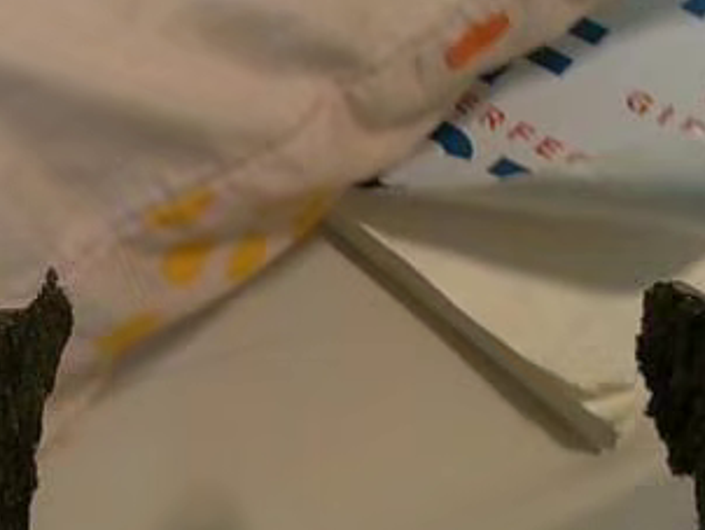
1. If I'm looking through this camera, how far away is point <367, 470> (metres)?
About 0.270 metres
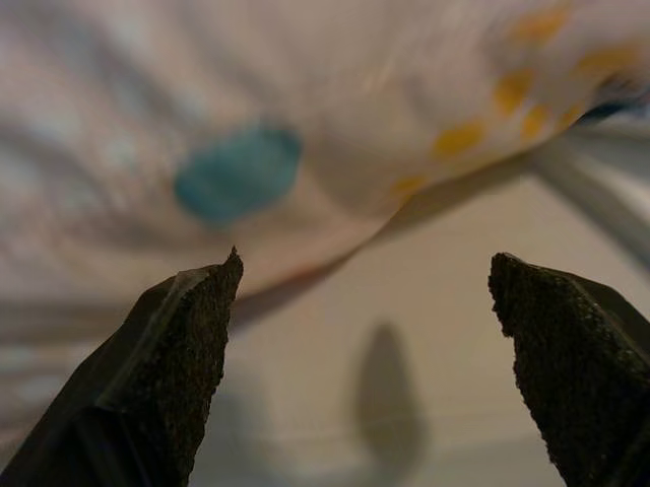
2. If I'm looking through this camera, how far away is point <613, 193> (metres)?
About 0.158 metres
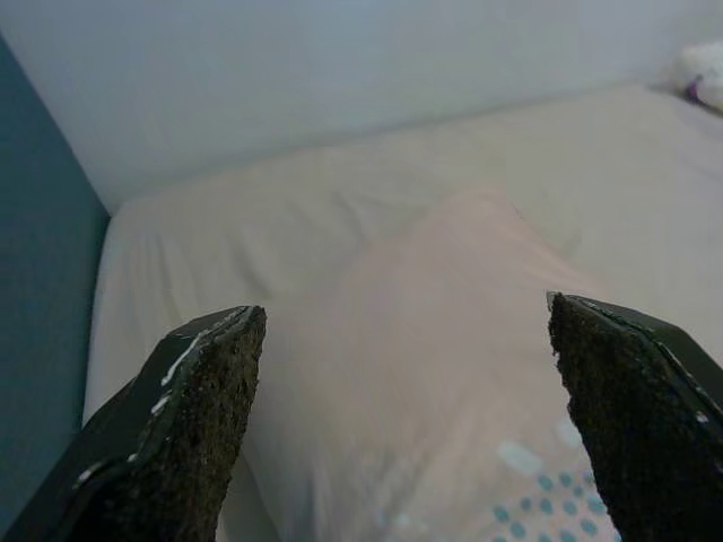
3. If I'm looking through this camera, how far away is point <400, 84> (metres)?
About 0.845 metres
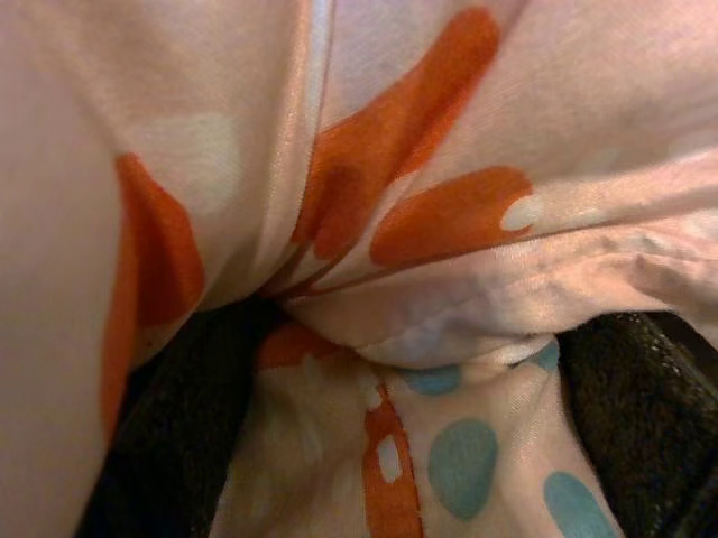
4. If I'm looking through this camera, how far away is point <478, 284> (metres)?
About 0.071 metres
